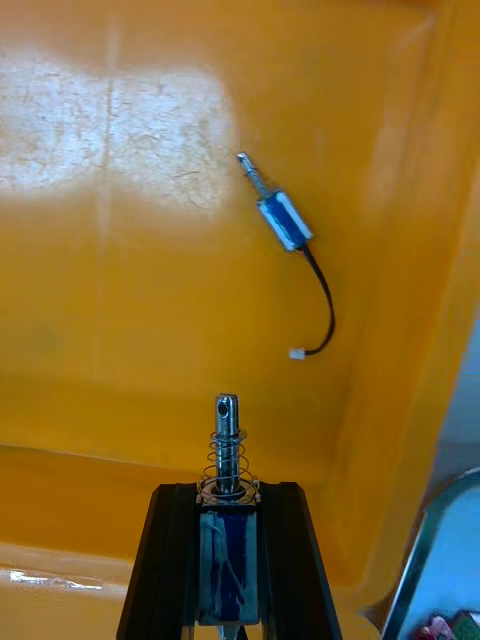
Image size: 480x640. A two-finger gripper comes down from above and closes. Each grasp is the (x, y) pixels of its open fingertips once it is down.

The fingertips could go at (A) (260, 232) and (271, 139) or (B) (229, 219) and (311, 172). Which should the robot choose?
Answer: B

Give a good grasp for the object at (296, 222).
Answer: [[245, 227], [304, 184]]

